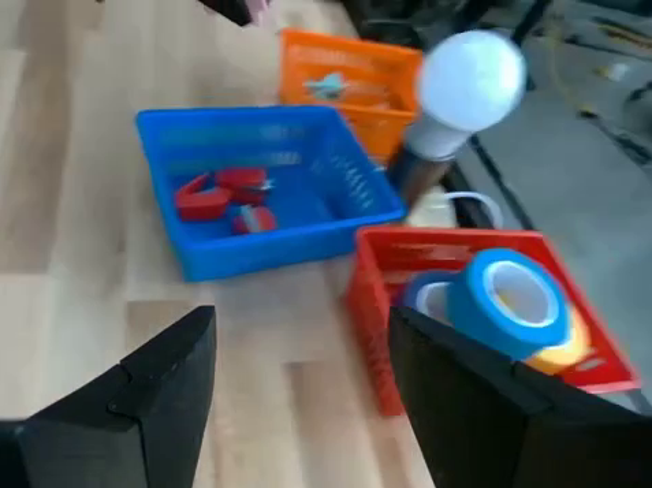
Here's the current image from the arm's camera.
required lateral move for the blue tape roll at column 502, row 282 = right
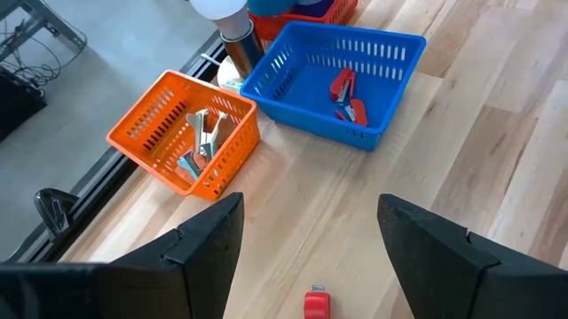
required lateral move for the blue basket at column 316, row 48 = right
